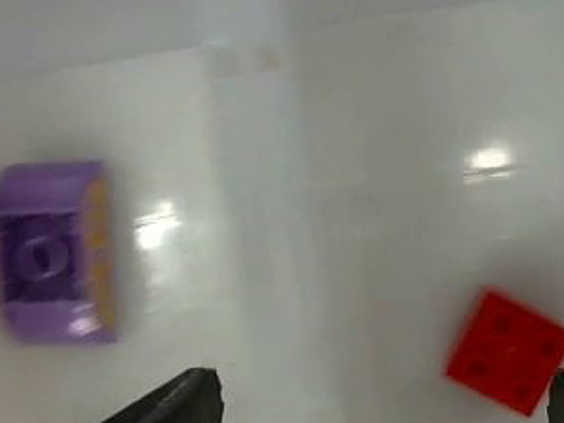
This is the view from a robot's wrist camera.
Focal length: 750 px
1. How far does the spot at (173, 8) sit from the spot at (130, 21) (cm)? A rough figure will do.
Approx. 2cm.
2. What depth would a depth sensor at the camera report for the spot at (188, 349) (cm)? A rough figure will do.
Approx. 27cm.
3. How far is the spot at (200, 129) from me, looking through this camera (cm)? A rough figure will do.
Approx. 27cm.
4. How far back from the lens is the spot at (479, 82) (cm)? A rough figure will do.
Approx. 25cm.
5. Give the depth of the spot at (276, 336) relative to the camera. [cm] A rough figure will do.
Approx. 18cm.
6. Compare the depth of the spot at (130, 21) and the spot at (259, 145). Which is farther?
The spot at (130, 21).
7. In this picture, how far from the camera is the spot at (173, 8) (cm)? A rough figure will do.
Approx. 22cm.
